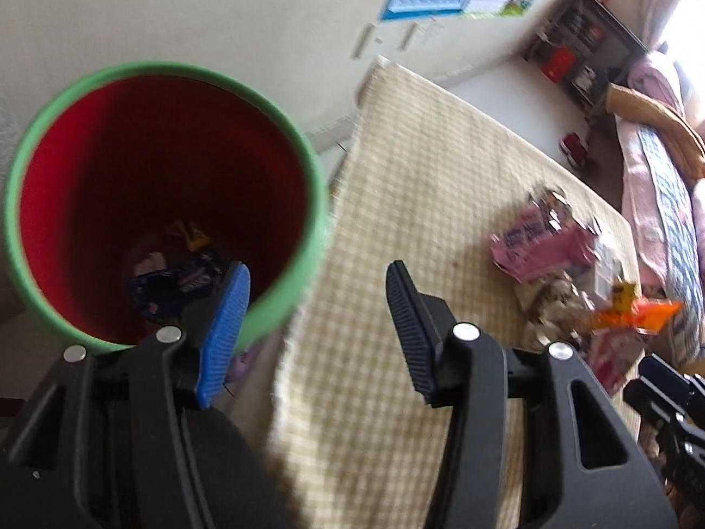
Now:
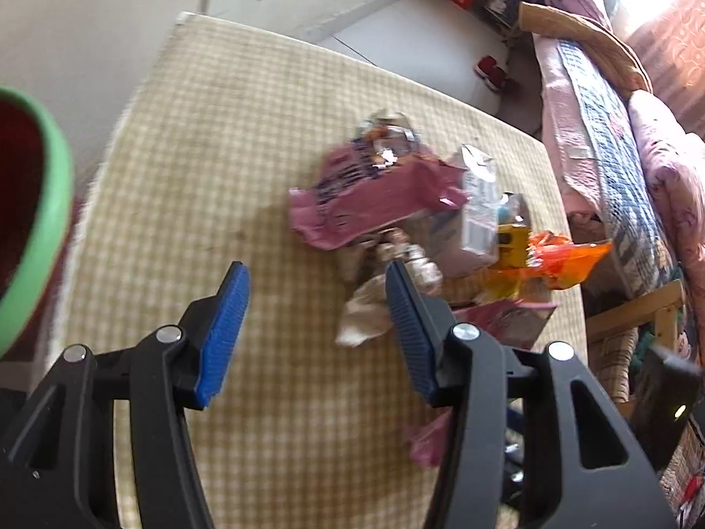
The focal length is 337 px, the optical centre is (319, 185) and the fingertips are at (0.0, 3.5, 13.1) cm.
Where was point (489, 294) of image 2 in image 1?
[599, 329]
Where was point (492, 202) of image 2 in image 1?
[609, 263]
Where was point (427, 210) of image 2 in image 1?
[571, 263]
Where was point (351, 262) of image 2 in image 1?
[528, 295]
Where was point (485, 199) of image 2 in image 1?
[606, 260]
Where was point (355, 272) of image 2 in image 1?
[530, 302]
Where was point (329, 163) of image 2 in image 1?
[521, 218]
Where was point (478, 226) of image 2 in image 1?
[603, 279]
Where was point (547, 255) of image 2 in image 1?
[640, 307]
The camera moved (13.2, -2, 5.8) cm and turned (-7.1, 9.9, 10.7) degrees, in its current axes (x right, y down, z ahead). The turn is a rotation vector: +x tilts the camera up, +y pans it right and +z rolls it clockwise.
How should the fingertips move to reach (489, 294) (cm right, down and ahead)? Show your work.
Same point in image 1: (599, 329)
Lens distortion: too large to triangulate
Estimated depth: about 23.7 cm
Right of the camera: about 13.8 cm
Down from the camera: about 8.8 cm
Offset = (right, down, depth) - fingertips = (13.8, 8.8, 23.7) - (0.0, 3.5, 13.1) = (13.8, 5.3, 10.6) cm
Is that point where the fingertips would close? no
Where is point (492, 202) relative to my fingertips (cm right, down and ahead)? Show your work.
Same point in image 1: (609, 263)
Lens distortion: too large to triangulate
Estimated depth: about 25.8 cm
Right of the camera: about 14.7 cm
Down from the camera: about 1.5 cm
Offset = (right, down, depth) - fingertips = (14.7, 1.5, 25.8) - (0.0, 3.5, 13.1) = (14.7, -2.0, 12.7) cm
Is that point where the fingertips would close? no
